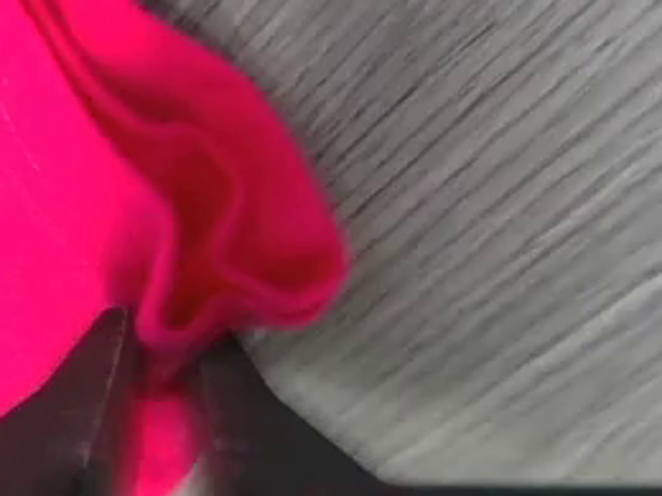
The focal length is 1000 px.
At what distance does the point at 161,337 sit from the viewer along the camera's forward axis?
14.2 cm

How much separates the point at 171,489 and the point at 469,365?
0.179ft

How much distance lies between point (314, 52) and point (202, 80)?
0.015 meters

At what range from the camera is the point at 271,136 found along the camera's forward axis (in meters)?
0.133

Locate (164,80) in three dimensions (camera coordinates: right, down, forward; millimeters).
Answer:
(-23, -23, 133)

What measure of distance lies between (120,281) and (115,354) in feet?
0.094

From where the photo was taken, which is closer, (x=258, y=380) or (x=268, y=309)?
(x=258, y=380)

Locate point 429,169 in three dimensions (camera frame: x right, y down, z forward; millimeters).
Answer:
(12, -10, 132)

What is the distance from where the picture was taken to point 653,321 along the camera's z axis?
0.132m

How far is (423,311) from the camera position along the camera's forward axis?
14.0 centimetres

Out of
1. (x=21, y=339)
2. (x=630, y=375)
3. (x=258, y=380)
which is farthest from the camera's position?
(x=21, y=339)

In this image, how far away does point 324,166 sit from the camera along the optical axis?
5.35 inches

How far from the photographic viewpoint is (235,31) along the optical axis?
0.132 meters

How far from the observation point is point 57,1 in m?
0.133

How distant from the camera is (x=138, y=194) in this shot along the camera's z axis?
5.48 inches

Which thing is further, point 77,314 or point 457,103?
point 77,314

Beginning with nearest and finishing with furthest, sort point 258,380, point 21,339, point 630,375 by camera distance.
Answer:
1. point 258,380
2. point 630,375
3. point 21,339

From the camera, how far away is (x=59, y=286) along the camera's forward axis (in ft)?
0.501

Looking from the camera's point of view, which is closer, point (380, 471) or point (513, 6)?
point (513, 6)

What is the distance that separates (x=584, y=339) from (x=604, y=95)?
1.27 inches

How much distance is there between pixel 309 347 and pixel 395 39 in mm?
46

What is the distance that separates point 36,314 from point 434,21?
0.254 feet

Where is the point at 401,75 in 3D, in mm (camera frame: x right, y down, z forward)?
(9, -22, 129)
